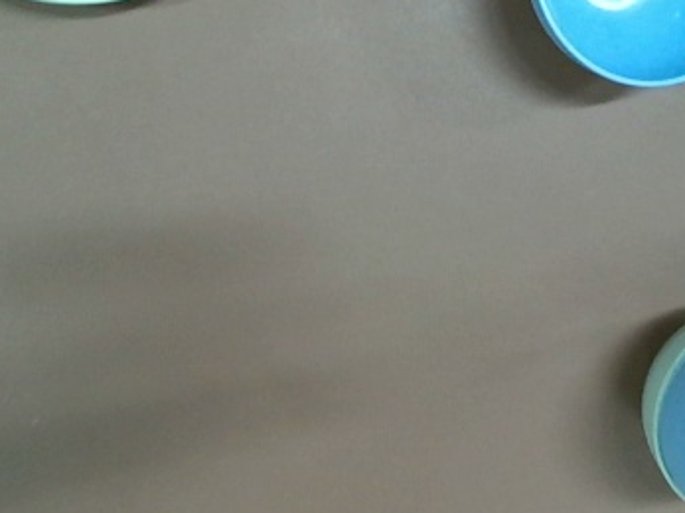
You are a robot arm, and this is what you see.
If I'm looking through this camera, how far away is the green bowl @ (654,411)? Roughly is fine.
433 millimetres.
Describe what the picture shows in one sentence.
A mostly empty grayish-brown surface is seen from above, with a blue bowl at the top right, a pale green-rimmed object with a blue inside at the lower right, and the edge of a pale green object at the top left.
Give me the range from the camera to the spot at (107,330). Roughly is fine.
439 millimetres.
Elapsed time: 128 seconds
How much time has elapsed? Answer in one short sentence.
The elapsed time is 128 seconds.
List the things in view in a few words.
Blue bowl, green-rimmed object with blue inside, pale green edge, brown surface
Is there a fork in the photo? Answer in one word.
No
